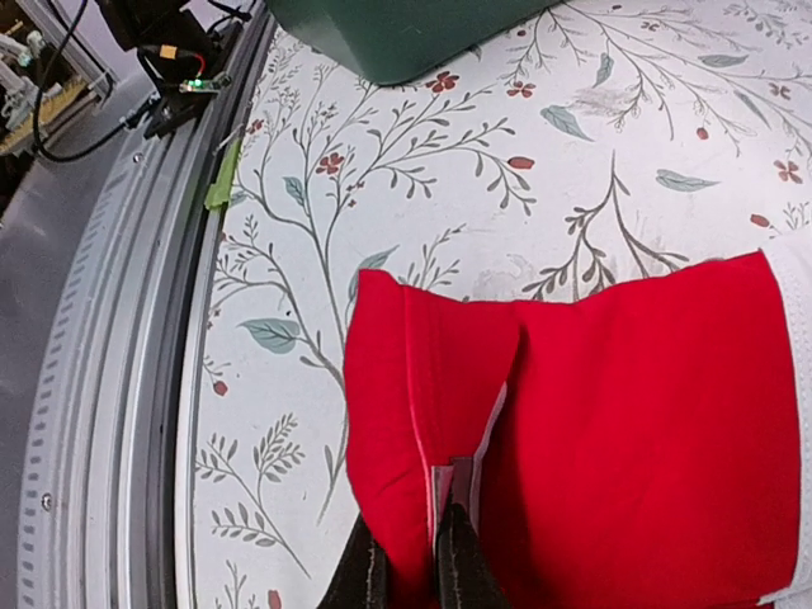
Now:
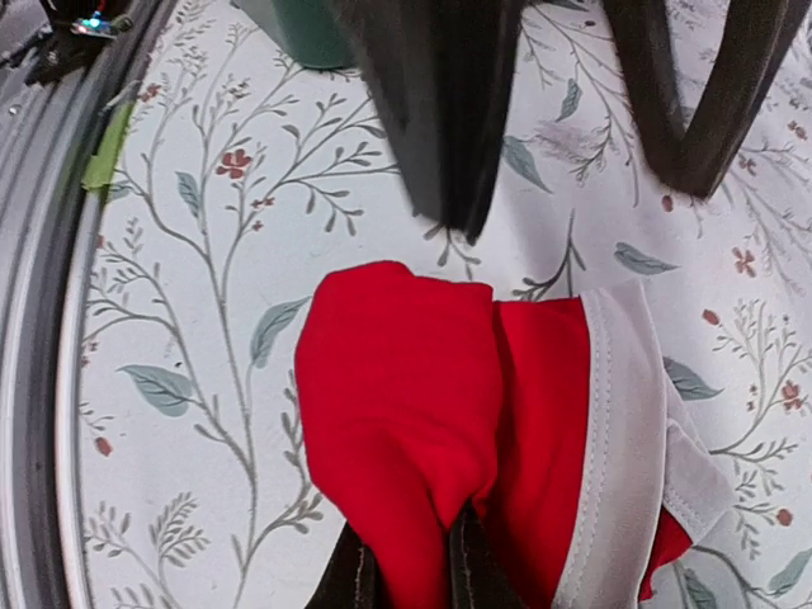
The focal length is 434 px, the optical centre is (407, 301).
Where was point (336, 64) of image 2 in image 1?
[404, 78]
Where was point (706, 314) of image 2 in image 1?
[754, 218]
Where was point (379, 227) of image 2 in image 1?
[450, 188]
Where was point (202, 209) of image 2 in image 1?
[306, 200]
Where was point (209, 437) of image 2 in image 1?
[312, 365]
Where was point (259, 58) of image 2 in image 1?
[342, 87]
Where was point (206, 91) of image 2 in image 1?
[302, 118]
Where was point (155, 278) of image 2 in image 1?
[269, 254]
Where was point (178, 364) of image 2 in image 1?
[288, 313]
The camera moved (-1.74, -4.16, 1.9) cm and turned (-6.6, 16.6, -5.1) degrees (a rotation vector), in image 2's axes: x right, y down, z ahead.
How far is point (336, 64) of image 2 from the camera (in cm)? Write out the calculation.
Match in image 1: (404, 78)
Lens distortion: too large to triangulate
Estimated depth ≈ 17.8 cm
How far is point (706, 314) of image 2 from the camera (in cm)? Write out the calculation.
Match in image 1: (754, 218)
Lens distortion: too large to triangulate
Estimated depth ≈ 13.3 cm
